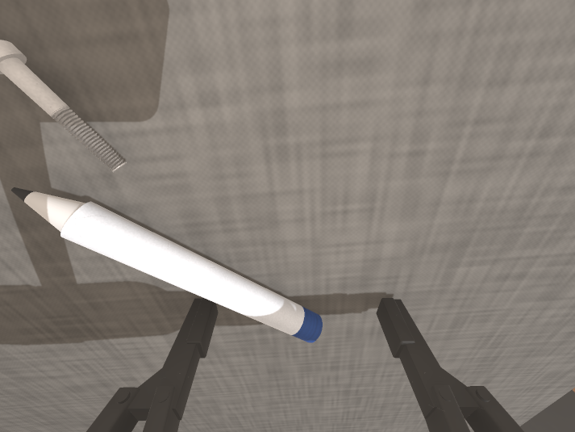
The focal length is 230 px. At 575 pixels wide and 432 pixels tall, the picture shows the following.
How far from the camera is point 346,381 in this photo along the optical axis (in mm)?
193

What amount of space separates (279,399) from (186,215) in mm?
206

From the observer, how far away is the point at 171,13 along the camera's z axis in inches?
2.49

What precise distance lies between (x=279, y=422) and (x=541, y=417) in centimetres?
147.8

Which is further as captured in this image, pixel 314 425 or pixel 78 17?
pixel 314 425

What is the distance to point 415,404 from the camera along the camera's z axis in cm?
22.6

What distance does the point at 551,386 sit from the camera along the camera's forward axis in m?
0.210

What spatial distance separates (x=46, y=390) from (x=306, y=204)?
10.67 inches

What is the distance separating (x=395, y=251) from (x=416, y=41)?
0.085 m

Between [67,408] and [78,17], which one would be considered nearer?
[78,17]

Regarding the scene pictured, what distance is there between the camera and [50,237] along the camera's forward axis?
0.339 feet

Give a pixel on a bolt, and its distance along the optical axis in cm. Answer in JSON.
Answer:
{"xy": [51, 102], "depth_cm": 6.8}

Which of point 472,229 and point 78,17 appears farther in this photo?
point 472,229

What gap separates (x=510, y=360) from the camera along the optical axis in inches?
7.10

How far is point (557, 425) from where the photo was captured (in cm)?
95.9

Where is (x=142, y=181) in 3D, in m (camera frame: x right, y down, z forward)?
(-0.058, -0.014, 0.090)

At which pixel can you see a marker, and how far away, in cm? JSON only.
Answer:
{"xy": [171, 262], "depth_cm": 9.5}

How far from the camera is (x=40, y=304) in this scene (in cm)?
12.8

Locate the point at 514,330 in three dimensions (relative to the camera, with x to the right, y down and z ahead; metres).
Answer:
(0.156, 0.079, 0.157)
